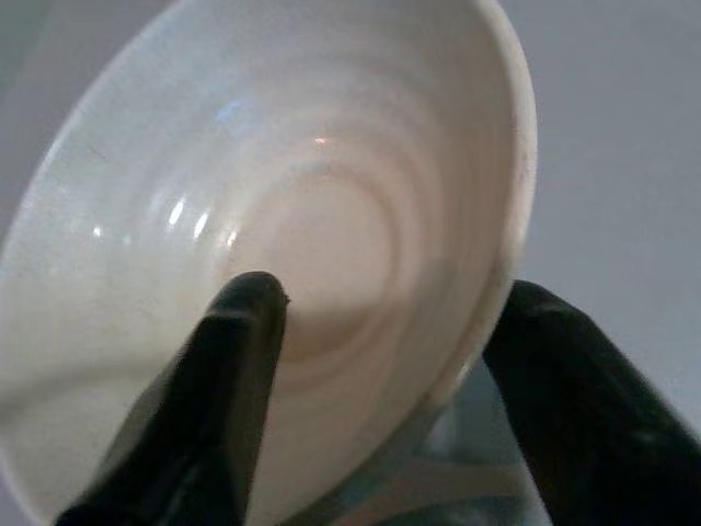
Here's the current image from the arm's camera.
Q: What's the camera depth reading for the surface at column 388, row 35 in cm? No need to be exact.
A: Roughly 12 cm.
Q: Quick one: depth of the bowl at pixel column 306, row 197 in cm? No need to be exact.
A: That's 15 cm.
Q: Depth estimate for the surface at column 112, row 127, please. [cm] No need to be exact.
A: The surface at column 112, row 127 sits about 16 cm away.
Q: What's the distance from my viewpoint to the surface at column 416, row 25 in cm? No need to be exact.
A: Estimated at 11 cm.
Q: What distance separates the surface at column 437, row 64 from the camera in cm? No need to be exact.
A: That's 11 cm.
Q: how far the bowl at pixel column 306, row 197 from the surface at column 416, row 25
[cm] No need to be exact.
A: Straight line: 7 cm.
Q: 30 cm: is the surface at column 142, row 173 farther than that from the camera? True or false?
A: false
